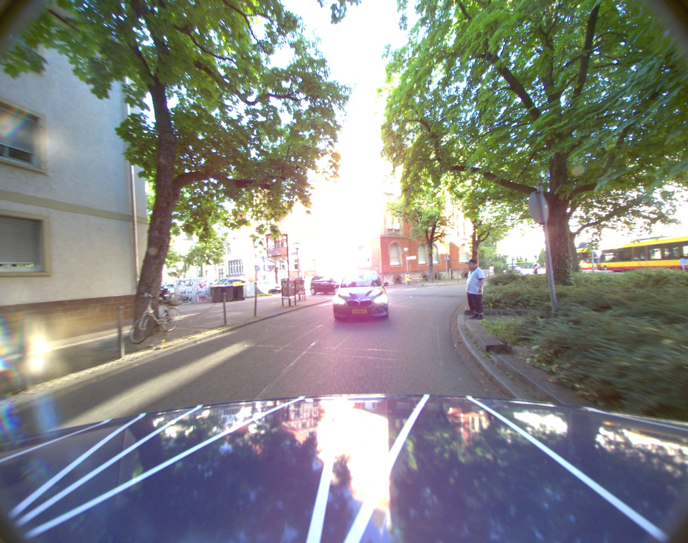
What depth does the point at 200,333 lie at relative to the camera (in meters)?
7.26

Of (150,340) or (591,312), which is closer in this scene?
(591,312)

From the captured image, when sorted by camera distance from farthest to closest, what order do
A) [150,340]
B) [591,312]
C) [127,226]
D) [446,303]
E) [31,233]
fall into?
[446,303], [127,226], [31,233], [150,340], [591,312]

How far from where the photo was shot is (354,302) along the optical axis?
7385 millimetres

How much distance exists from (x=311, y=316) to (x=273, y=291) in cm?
1503

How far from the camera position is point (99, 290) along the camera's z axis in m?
8.31

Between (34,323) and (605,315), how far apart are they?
13.0 meters

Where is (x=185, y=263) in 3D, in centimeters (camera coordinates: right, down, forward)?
(-1058, -68, 1597)

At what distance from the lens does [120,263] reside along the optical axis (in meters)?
8.90

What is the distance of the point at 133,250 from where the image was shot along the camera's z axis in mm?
9244

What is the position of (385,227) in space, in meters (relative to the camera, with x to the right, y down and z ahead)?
(4.28, -5.04, 26.01)

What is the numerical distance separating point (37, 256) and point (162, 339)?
467 cm

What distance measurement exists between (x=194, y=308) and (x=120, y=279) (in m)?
4.70

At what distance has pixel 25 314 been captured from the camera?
21.8 ft

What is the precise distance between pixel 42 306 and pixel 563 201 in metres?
17.3

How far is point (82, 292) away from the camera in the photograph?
7890mm

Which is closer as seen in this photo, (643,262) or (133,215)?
(133,215)

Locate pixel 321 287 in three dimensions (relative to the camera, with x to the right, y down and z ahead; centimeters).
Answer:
(-190, 108, 1914)

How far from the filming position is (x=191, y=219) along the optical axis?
32.4 feet

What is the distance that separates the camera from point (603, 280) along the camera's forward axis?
996 cm

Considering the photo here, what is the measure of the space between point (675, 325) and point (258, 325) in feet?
29.3

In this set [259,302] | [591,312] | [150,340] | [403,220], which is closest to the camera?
[591,312]

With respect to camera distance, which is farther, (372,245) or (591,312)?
(372,245)
